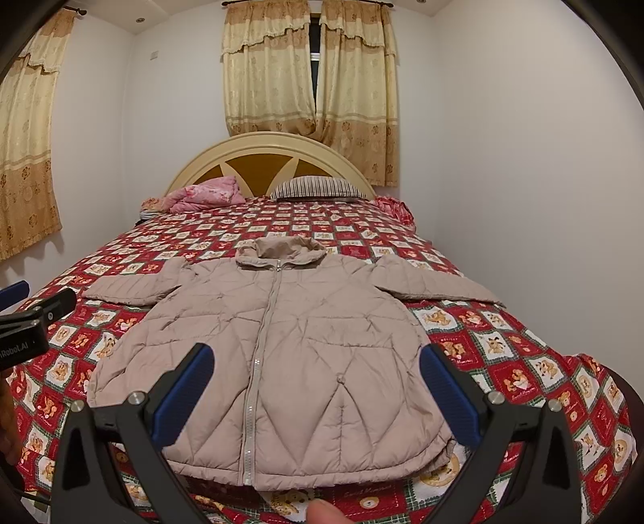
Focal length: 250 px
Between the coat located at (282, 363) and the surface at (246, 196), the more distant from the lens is the surface at (246, 196).
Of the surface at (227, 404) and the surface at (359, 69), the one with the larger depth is the surface at (359, 69).
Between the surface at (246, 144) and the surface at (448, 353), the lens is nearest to the surface at (448, 353).
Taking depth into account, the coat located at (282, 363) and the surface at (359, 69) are 7.1 ft apart.
